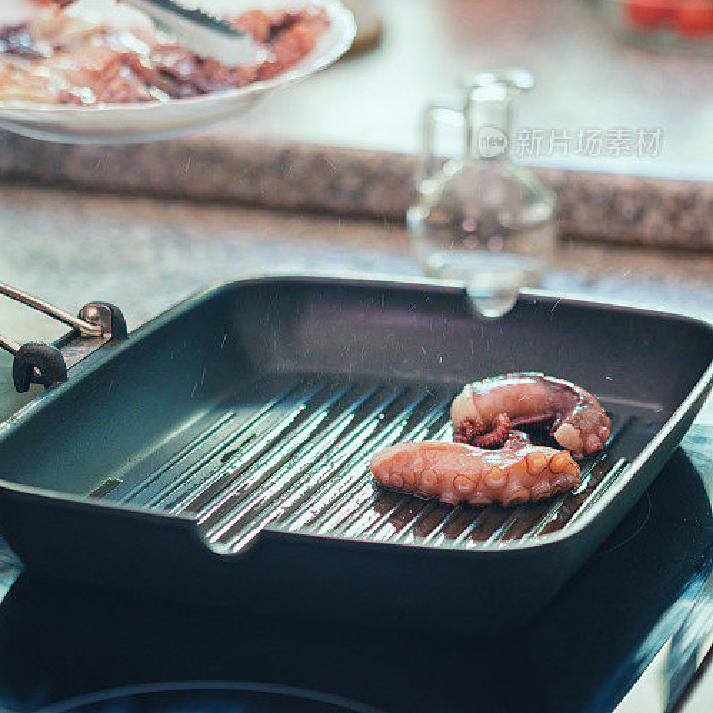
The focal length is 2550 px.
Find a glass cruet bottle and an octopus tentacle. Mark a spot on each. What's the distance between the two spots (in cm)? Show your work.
Glass cruet bottle: pixel (482, 197), depth ≈ 142.5 cm
Octopus tentacle: pixel (475, 472), depth ≈ 112.3 cm
Offset in the image plane ≈ 11.6 cm
Depth offset = 142.5 - 112.3 = 30.2 cm
Total distance = √(offset in the image plane² + depth offset²) = √(11.6² + 30.2²) = 32.4 cm
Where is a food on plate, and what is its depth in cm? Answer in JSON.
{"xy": [122, 59], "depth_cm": 140.0}
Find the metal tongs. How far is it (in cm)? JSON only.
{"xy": [196, 27], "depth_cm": 136.4}
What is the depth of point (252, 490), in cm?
114.6
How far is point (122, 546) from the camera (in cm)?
107.4
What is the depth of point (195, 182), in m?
1.63
